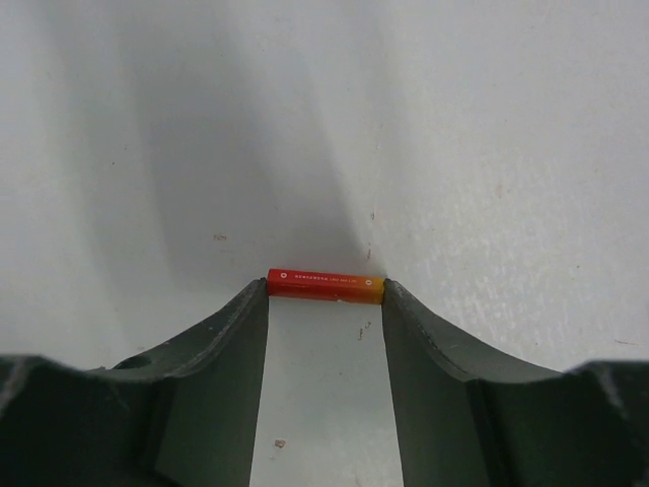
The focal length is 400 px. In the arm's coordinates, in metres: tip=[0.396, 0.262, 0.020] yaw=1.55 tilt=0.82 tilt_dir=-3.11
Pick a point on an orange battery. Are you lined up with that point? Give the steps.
Orange battery: pixel (287, 283)
Spot straight below the gripper: (325, 290)
Gap right in the picture ~ -0.014 m
Gap up in the picture ~ 0.004 m
Picture right, in the arm's axes = (cos(yaw), sin(yaw)) = (cos(1.55), sin(1.55)) = (0.021, 1.000)
Picture up, in the arm's axes = (-sin(yaw), cos(yaw)) = (-1.000, 0.021)
Move = gap right * picture right + gap up * picture up = -0.014 * (0.021, 1.000) + 0.004 * (-1.000, 0.021) = (-0.004, -0.014) m
Target = tip + move = (0.396, 0.262) + (-0.004, -0.014) = (0.392, 0.248) m
Distance to move = sqrt((-0.004)**2 + (-0.014)**2) = 0.015 m
Lined up (within 0.02 m)? 0.015 < 0.02, so yes
